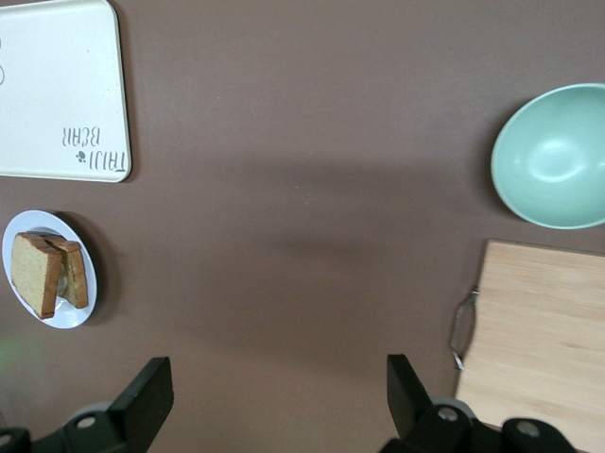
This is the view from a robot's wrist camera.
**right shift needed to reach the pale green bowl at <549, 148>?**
yes

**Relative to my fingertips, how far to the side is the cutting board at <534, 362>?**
right by 284mm

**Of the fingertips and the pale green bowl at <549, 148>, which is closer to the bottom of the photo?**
the fingertips

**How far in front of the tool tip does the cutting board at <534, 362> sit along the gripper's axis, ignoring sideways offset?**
247mm

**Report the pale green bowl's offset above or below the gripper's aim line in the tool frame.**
up by 117mm

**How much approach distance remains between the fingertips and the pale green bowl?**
222mm

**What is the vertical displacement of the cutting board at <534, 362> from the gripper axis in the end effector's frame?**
down by 129mm

